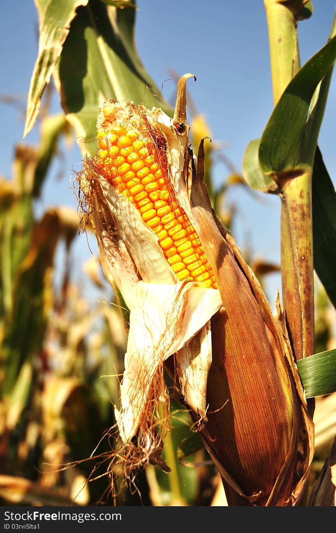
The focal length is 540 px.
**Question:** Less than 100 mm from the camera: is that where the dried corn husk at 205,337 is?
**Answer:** No.

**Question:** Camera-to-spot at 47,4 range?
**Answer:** About 383 mm.

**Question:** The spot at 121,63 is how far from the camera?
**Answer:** 421 mm, roughly.

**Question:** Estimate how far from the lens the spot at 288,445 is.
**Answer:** Roughly 304 mm from the viewpoint.

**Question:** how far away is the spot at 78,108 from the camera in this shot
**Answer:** Roughly 397 mm.

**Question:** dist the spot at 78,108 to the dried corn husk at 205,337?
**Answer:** approx 205 mm

